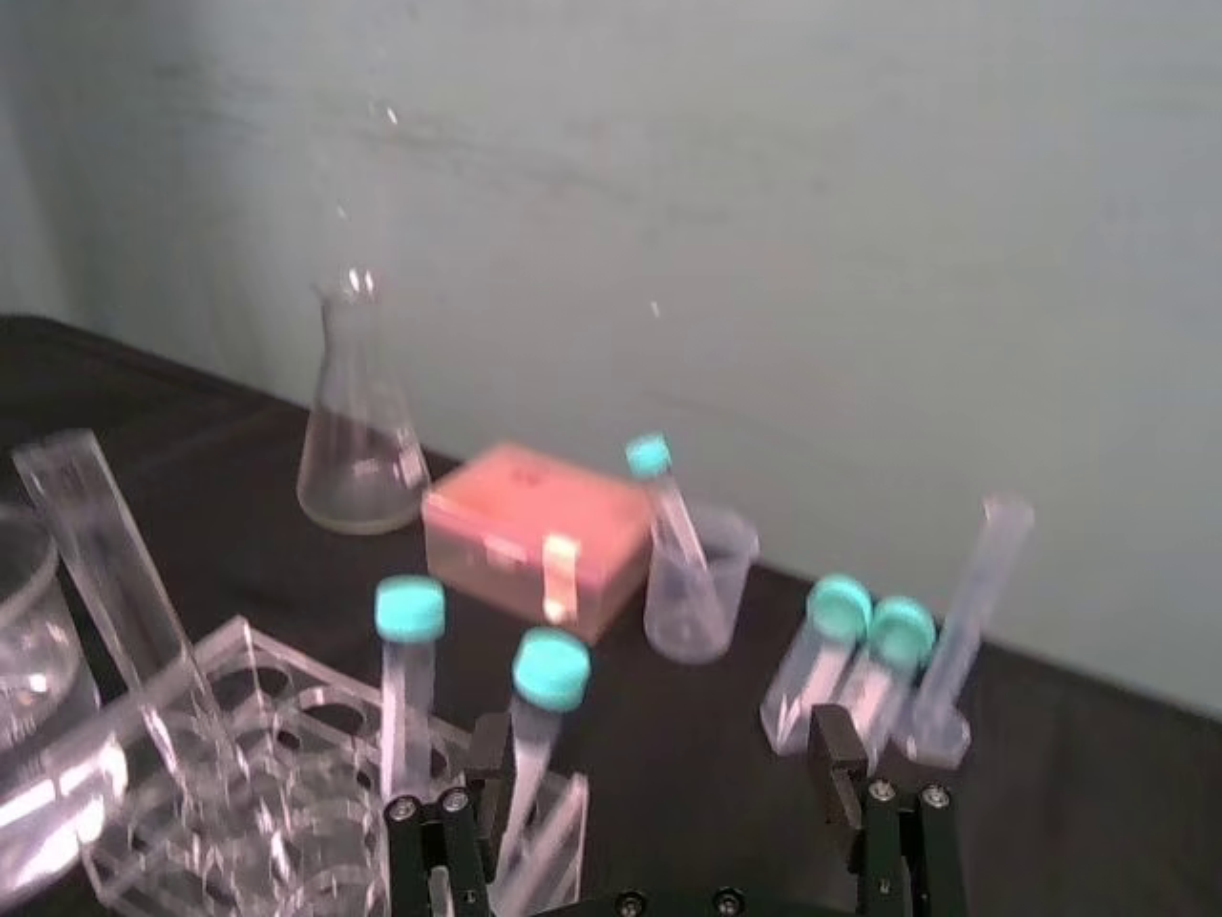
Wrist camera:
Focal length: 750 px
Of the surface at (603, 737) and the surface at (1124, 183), the surface at (603, 737) is lower.
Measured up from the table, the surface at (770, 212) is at 158 mm.
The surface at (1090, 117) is 266 mm above the table.
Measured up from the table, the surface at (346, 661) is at 0 mm.
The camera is 279 mm above the table.
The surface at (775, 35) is 289 mm above the table.
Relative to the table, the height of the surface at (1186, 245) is 196 mm.
